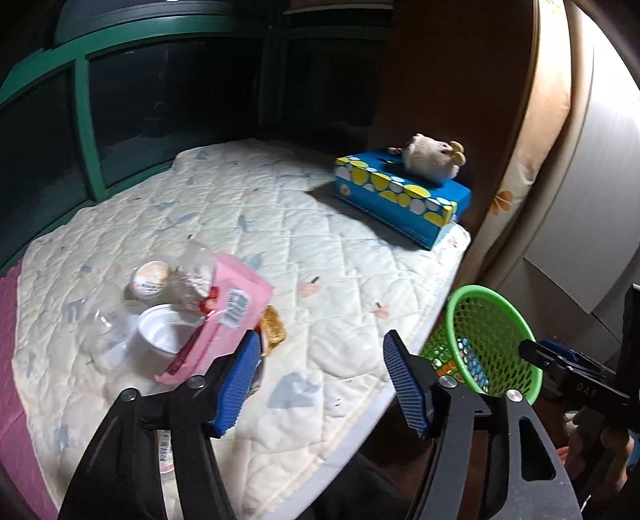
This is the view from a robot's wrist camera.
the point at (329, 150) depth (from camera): 70.6 cm
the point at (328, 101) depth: 63.4 cm
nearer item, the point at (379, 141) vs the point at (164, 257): the point at (164, 257)
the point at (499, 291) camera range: 68.2 cm
